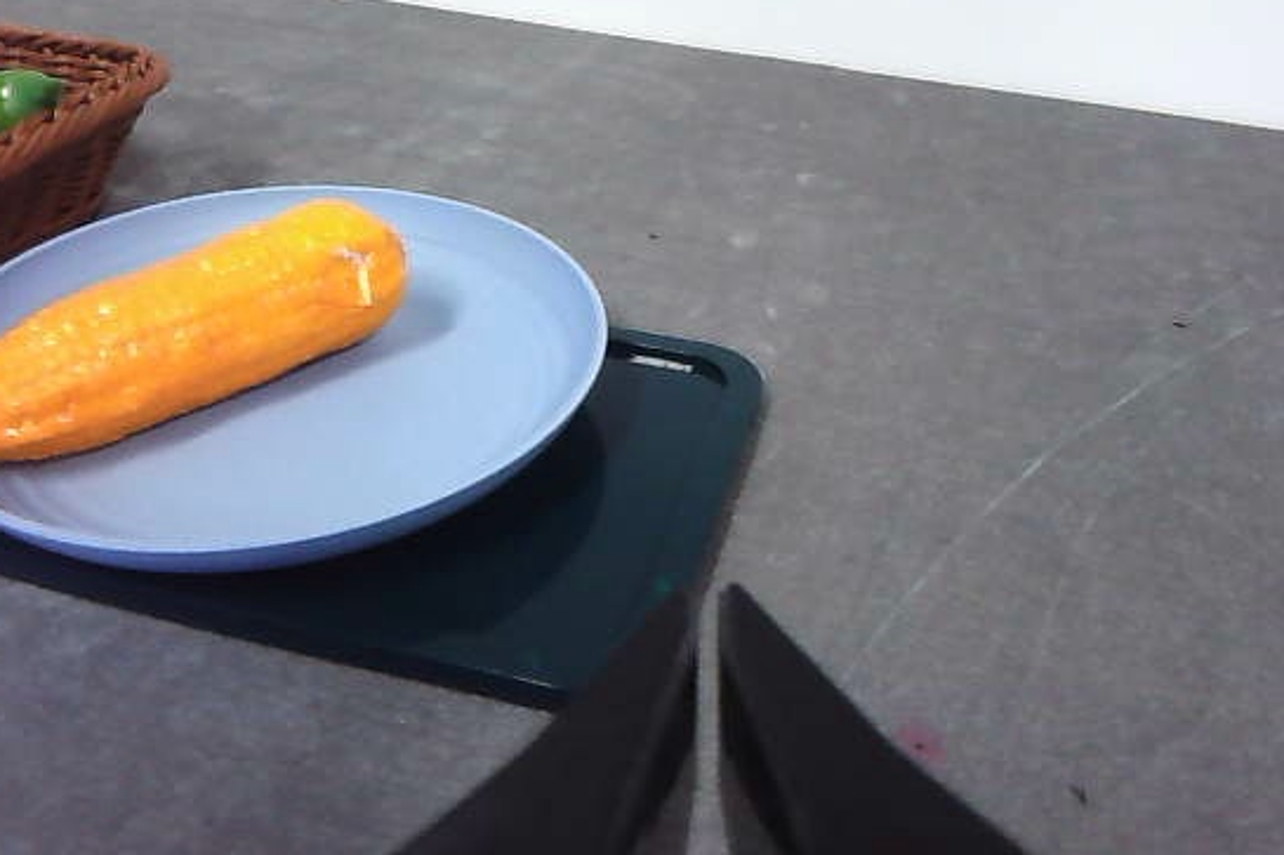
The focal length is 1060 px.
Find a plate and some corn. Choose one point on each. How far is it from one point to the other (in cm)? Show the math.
Plate: at (382, 436), depth: about 32.4 cm
Corn: at (151, 342), depth: about 29.8 cm
Offset in the image plane: about 6.3 cm
Depth offset = 32.4 - 29.8 = 2.6 cm
Total distance = sqrt(offset in the image plane^2 + depth offset^2) = sqrt(6.3^2 + 2.6^2) = 6.8 cm
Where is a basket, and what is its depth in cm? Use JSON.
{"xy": [31, 182], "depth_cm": 37.5}
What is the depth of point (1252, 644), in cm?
29.1
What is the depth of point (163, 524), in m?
0.285
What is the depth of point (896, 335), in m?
0.417
